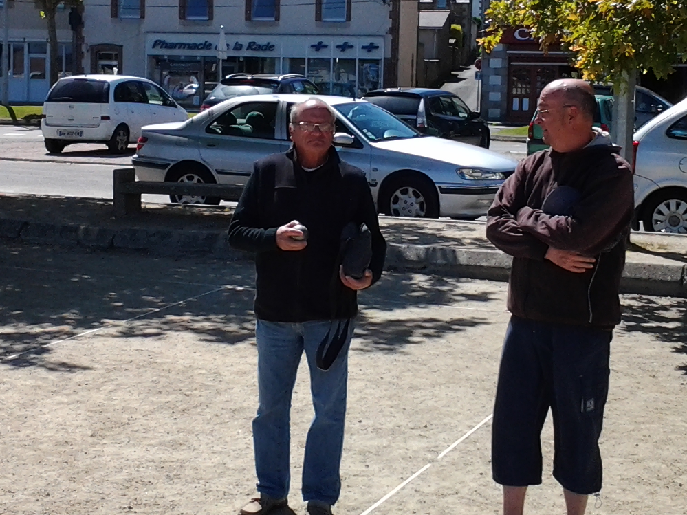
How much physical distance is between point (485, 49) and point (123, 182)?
412 cm

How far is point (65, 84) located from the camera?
28.1 meters

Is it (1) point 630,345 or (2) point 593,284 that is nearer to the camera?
(2) point 593,284

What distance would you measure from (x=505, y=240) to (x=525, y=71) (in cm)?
4285

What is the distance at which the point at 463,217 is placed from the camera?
14.8m

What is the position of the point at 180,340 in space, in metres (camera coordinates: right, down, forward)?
(-1.05, 0.53, 8.60)

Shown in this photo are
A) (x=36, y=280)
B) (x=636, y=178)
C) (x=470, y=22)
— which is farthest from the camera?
(x=470, y=22)

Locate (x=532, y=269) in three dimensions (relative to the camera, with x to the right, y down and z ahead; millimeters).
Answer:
(672, 44, 4713)

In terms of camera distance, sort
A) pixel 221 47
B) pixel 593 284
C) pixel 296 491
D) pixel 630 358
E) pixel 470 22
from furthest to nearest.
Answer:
1. pixel 470 22
2. pixel 221 47
3. pixel 630 358
4. pixel 296 491
5. pixel 593 284

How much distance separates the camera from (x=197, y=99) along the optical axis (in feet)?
165

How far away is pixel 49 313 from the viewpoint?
31.2 feet

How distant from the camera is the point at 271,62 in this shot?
54.4 meters

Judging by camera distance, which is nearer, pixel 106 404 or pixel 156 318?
pixel 106 404

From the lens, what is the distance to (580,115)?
4606mm

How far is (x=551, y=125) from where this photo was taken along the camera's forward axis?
4.62m

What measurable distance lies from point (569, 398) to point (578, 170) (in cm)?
80

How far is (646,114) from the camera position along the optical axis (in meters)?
31.3

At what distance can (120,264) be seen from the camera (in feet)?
39.1

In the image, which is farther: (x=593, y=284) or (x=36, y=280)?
(x=36, y=280)

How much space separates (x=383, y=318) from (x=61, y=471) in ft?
13.3

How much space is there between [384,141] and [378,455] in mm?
9250

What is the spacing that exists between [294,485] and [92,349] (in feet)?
9.52

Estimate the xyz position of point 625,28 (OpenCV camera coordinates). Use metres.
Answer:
(2.12, -1.72, 9.94)
